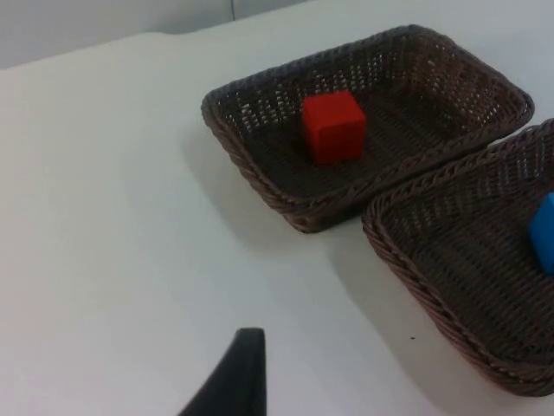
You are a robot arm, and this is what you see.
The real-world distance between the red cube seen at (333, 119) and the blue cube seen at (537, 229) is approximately 206 mm.
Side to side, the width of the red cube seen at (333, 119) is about 59 mm.
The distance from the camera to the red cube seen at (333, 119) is 507 mm.
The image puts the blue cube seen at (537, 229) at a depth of 464 mm.
